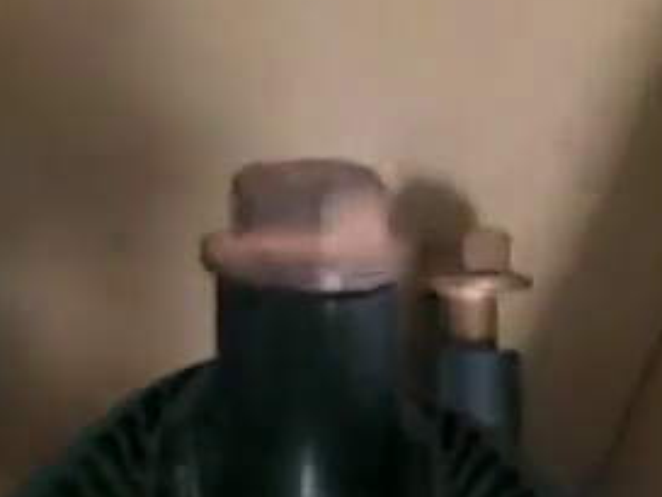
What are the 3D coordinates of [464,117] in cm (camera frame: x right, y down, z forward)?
(2.5, -2.4, 20.2)

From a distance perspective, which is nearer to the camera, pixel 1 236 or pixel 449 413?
pixel 449 413

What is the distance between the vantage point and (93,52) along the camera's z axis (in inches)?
7.76

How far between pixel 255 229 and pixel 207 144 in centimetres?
8.9

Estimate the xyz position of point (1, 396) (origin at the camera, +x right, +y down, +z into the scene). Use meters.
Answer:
(-0.054, 0.024, 0.185)

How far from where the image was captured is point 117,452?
0.110m

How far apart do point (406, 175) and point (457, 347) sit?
0.035m

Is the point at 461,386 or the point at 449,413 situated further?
the point at 461,386

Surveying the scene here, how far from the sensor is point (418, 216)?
198 mm

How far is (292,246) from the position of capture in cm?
10.8

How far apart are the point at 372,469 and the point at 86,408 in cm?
8.3

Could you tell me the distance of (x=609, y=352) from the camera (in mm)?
196

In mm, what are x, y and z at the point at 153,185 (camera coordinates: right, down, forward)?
(-31, -11, 194)

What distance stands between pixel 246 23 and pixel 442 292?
6.2 cm

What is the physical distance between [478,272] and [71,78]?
0.080 m

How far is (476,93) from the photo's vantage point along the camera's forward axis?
0.203m

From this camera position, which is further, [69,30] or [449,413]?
[69,30]

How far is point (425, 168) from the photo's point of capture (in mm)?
200

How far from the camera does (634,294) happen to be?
19.8 centimetres

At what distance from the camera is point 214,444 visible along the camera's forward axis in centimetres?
11.4
